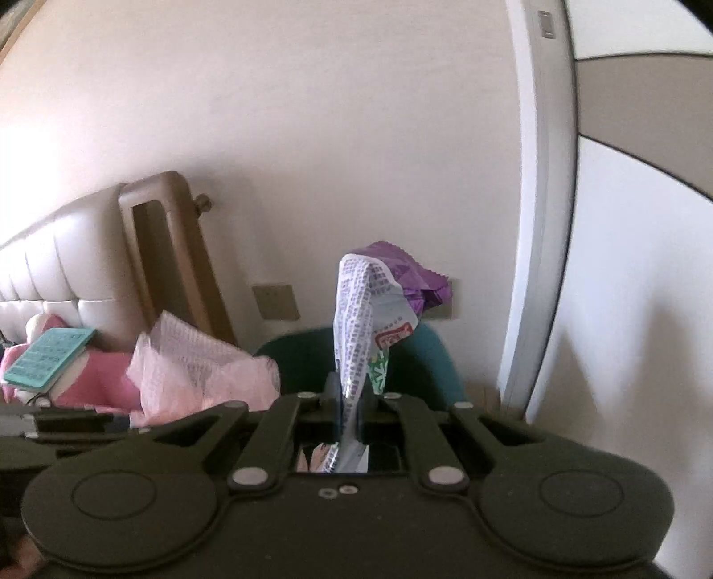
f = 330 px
[request] Let me know the depth of the spot at pixel (310, 384).
[reply] approx. 46.5 centimetres
[request] Quick one: how much further out is the spot at pixel (129, 295) than the spot at pixel (279, 351)?
[reply] approx. 11.4 centimetres
[request] Check whether the distance from the camera to the spot at pixel (424, 68) exceeds 60 centimetres.
[reply] no
[request] Estimate how far from the lens the spot at pixel (125, 95) is.
[reply] approx. 43.6 centimetres
[request] As seen in the photo, which lies farther from the camera: the spot at pixel (518, 113) or the spot at pixel (263, 124)?
[reply] the spot at pixel (263, 124)
